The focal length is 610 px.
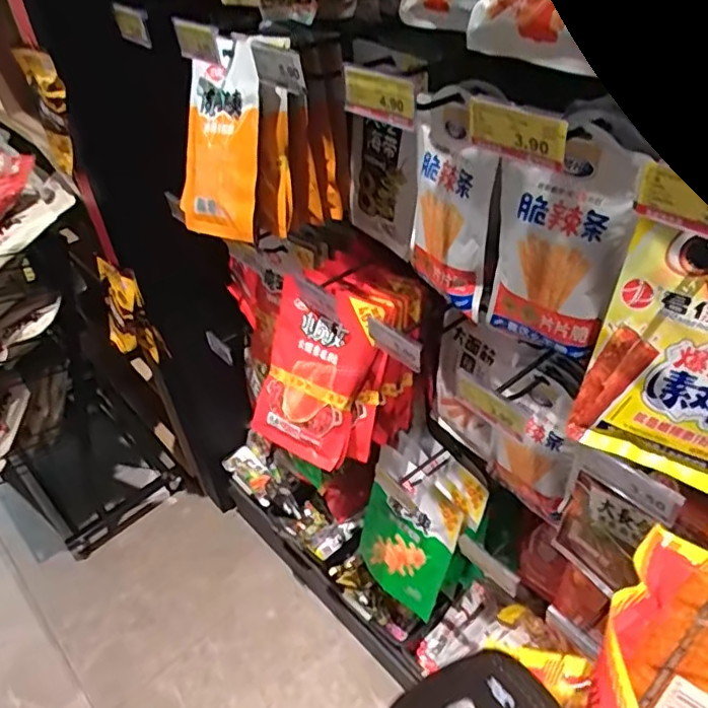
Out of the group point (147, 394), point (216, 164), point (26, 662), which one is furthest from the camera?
point (147, 394)

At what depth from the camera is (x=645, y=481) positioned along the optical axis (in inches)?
22.90

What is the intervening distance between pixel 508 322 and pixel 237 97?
0.47 m

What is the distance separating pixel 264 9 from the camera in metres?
0.68

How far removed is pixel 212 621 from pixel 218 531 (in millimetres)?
257

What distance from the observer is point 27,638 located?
153.1 cm

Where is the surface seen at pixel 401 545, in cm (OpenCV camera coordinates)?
(8.5, 34.6, 110.6)

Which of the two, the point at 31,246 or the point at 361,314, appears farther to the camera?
the point at 31,246

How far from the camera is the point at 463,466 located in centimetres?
106.0

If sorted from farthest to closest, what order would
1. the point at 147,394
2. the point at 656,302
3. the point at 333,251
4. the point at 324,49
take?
1. the point at 147,394
2. the point at 333,251
3. the point at 324,49
4. the point at 656,302

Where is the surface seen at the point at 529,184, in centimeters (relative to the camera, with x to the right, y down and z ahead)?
(17.5, -16.9, 60.8)

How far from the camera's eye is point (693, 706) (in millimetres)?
290

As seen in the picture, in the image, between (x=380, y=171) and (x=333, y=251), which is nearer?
(x=380, y=171)

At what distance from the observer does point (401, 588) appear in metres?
1.15

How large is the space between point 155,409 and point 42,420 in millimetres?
539

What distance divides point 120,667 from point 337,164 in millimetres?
1284

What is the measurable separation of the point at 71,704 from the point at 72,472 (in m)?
0.75

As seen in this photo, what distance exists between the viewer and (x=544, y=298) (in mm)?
653

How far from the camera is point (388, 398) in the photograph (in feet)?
3.21

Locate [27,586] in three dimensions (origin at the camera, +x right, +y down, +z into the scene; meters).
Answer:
(-0.856, 0.611, 1.606)

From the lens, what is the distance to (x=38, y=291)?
131.8cm

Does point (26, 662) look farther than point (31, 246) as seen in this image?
Yes

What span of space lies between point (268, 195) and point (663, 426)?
60.6cm
